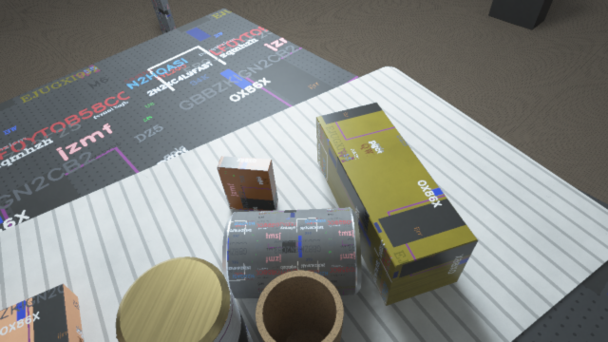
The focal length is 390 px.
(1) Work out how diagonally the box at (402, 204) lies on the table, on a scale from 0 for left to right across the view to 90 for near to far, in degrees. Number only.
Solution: 73
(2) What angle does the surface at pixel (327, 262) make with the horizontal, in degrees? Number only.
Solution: 44
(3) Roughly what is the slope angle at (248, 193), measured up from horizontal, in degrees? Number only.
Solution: 90
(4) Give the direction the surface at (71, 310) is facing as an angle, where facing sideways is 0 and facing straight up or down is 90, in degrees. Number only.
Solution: 0
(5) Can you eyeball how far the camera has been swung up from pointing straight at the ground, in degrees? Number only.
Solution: 43
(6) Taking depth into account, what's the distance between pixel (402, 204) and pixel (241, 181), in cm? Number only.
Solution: 15.6
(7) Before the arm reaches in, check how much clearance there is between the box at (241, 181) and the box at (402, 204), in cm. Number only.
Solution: 5.9
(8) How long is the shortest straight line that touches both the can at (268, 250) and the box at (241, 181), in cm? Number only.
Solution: 3.3
